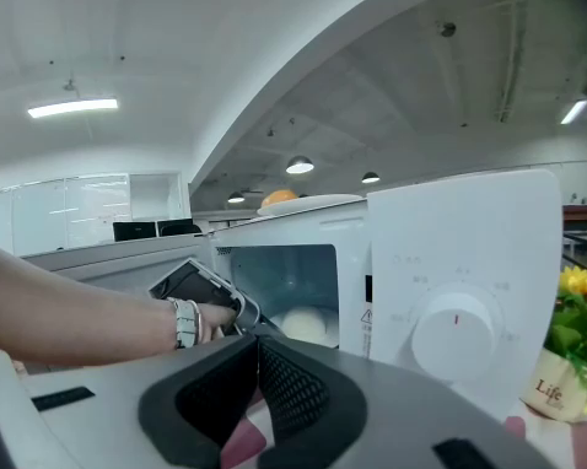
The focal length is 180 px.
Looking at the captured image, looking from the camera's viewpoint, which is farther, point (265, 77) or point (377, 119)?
point (377, 119)

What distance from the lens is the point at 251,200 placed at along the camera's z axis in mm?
5838

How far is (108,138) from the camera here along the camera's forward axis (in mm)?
2081

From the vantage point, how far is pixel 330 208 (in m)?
0.16

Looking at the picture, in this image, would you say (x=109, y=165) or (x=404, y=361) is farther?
(x=109, y=165)

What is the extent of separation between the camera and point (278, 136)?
3801mm

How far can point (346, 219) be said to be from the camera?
0.15m

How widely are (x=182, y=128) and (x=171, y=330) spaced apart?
4.03 m

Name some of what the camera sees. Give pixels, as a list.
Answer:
- microwave (457, 257)

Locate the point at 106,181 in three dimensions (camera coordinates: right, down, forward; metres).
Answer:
(-3.163, -1.011, 2.180)

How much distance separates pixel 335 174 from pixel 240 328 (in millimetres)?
6041

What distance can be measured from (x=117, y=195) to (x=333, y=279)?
371.0 centimetres

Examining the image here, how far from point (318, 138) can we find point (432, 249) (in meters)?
4.61

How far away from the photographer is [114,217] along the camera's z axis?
228.1 centimetres

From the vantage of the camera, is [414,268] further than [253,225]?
No

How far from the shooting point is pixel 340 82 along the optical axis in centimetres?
250.6

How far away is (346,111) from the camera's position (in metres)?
3.23

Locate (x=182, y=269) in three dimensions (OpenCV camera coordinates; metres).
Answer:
(-0.120, 0.037, 0.176)
